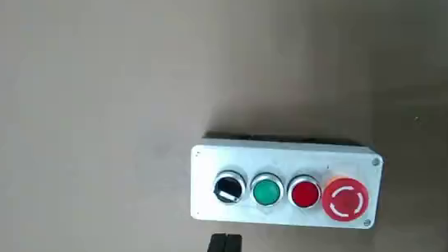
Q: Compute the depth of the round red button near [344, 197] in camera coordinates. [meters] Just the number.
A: 0.265
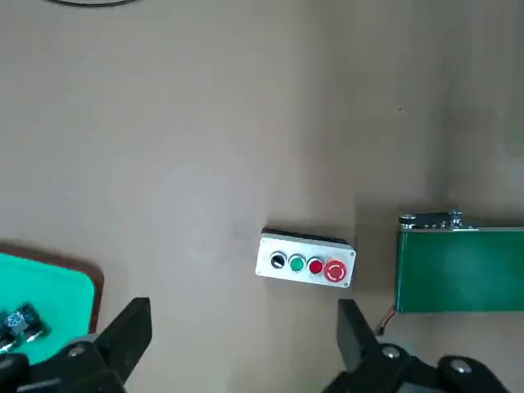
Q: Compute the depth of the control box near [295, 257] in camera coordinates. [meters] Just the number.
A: 0.551
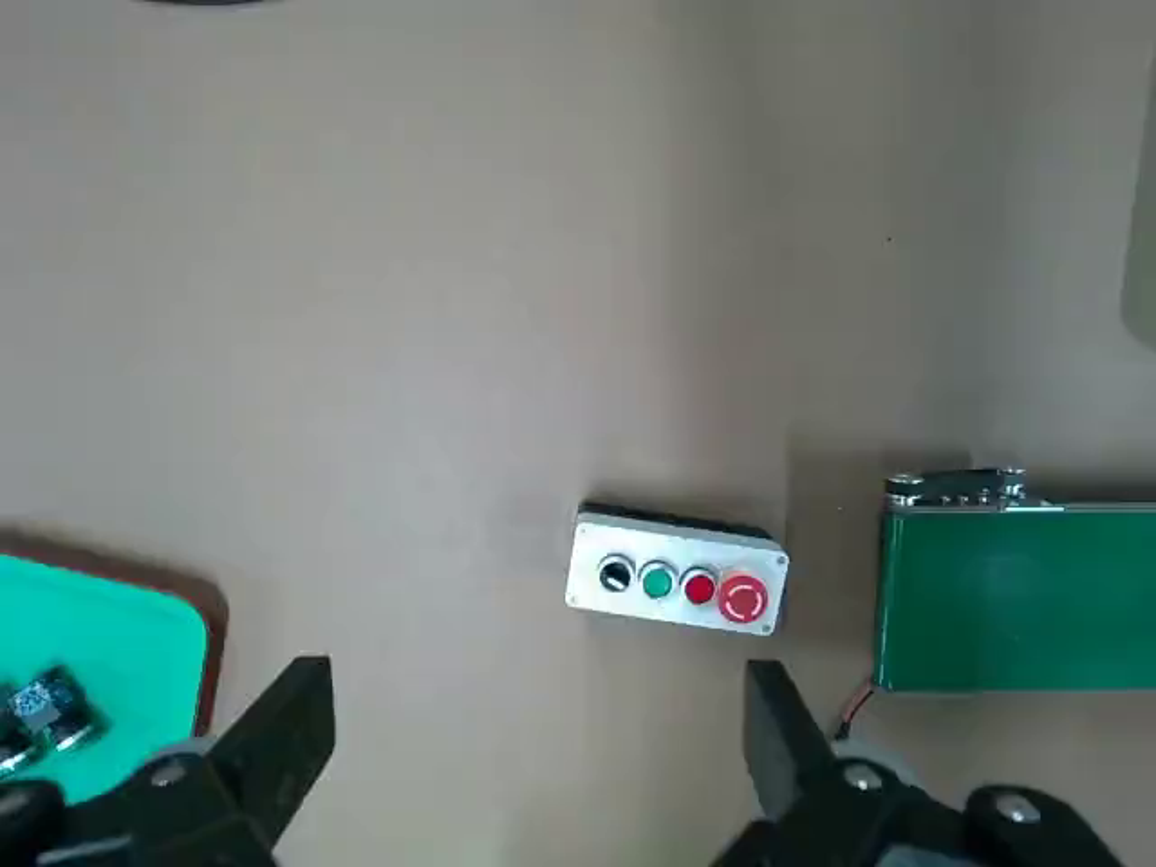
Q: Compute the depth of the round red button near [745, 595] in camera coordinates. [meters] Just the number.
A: 0.536
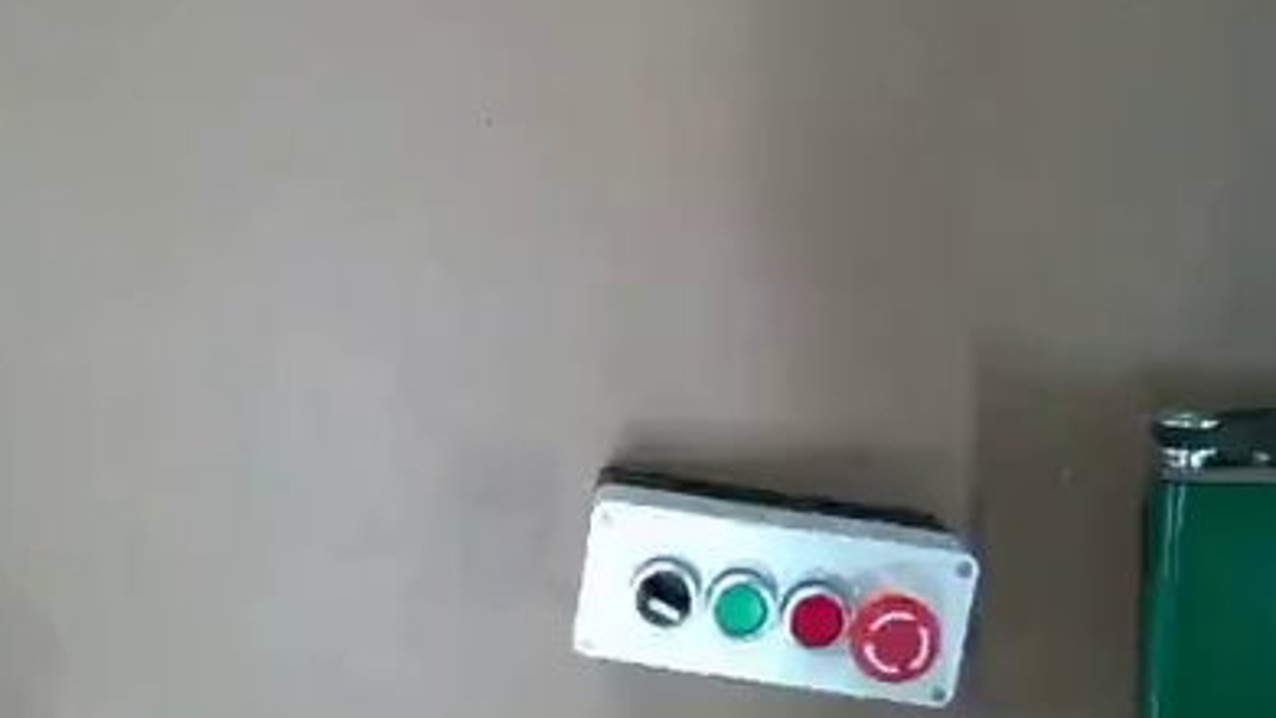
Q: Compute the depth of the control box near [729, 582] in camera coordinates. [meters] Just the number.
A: 0.544
